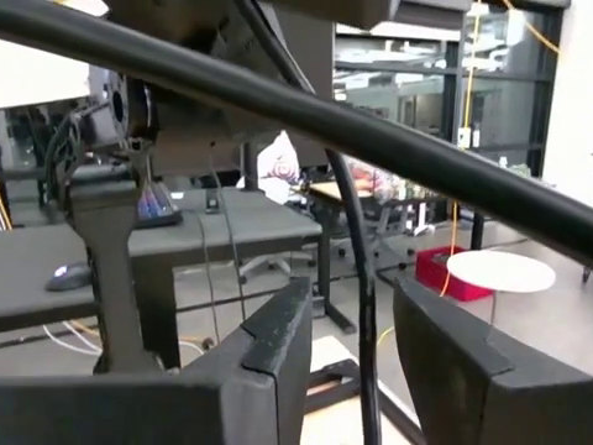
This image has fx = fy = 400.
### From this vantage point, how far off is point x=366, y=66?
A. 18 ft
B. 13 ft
B

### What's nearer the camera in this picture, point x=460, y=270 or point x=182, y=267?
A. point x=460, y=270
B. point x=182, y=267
B

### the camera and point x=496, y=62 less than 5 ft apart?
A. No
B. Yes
A

